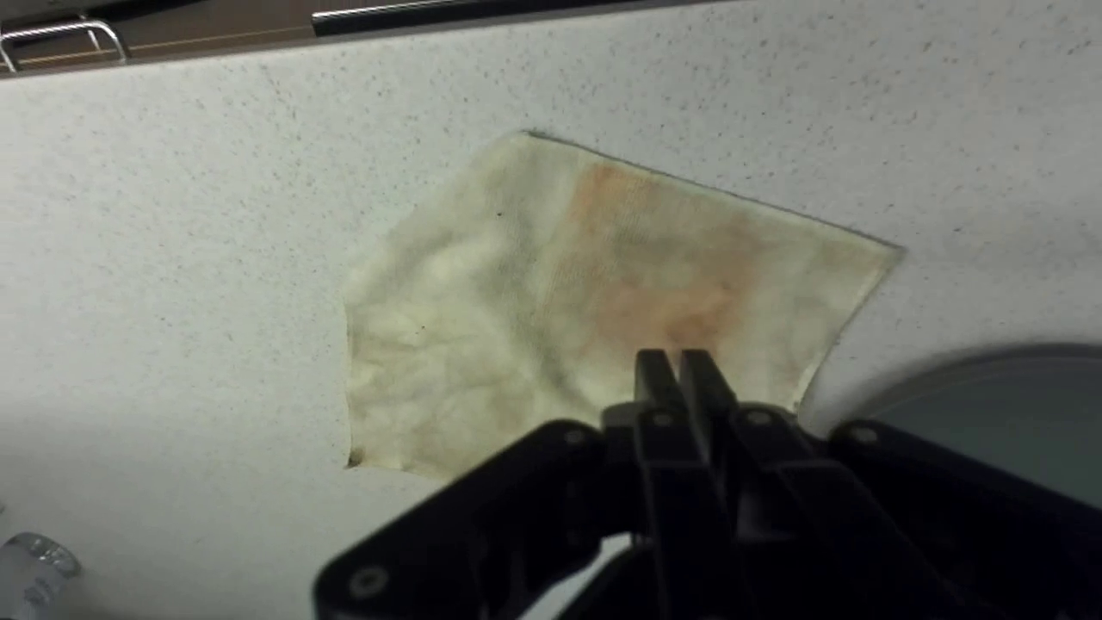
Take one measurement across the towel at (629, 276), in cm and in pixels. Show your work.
True span ≈ 30.8 cm
Edges: (347, 333), (850, 232)
Span in the image = sqrt((850 - 347)^2 + (333 - 232)^2) = 513 px
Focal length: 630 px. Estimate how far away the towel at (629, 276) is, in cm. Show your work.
Depth = focal length * true span / span in the image = 630 * 30.8 / 513 = 37.8 cm
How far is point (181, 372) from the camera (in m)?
0.470
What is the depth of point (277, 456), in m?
0.508
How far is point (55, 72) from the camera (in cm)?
34.8
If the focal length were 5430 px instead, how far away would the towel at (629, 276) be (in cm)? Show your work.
Depth = focal length * true span / span in the image = 5430 * 30.8 / 513 = 326.0 cm
